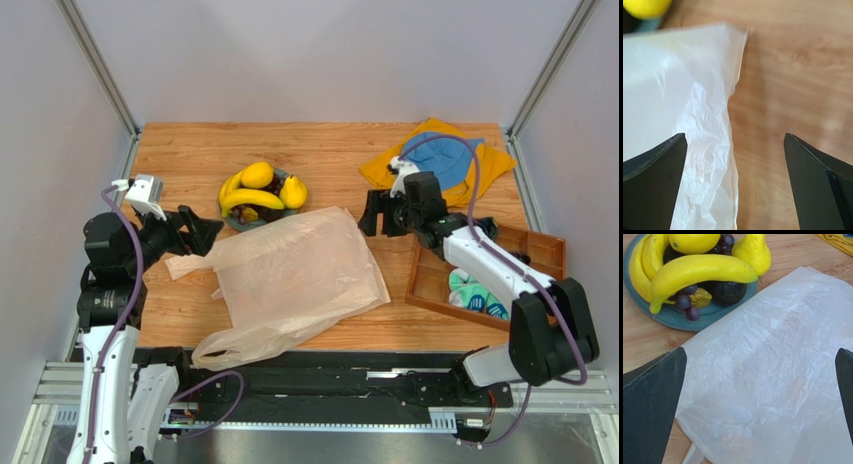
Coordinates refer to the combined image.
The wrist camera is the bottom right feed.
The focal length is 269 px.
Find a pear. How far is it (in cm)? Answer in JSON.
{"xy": [754, 249], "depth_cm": 42.7}
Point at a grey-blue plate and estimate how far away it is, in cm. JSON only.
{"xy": [633, 292], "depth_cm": 40.0}
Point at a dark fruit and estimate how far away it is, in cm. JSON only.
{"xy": [728, 292], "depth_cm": 41.4}
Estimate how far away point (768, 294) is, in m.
0.445
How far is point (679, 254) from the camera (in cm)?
39.7
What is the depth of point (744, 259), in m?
0.436
